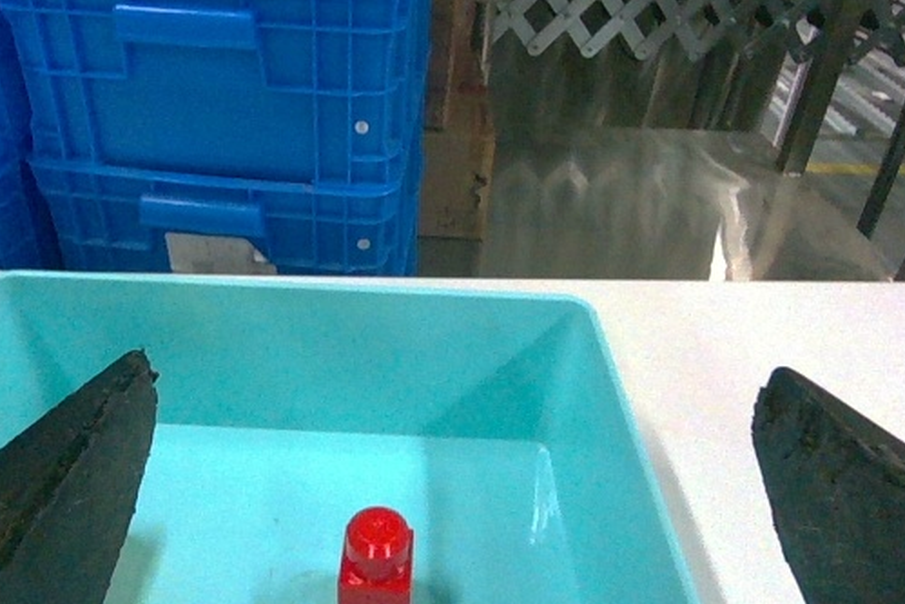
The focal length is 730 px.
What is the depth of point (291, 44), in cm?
52.5
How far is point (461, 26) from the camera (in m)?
1.019
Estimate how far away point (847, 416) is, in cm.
8.8
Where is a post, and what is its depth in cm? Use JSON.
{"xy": [847, 2], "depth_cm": 115.1}
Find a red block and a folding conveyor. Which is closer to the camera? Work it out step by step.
Red block: at (374, 574), depth ~ 29.0 cm
Folding conveyor: at (650, 19), depth ~ 141.9 cm
Compare the depths: 29.0 < 141.9
Closer: red block
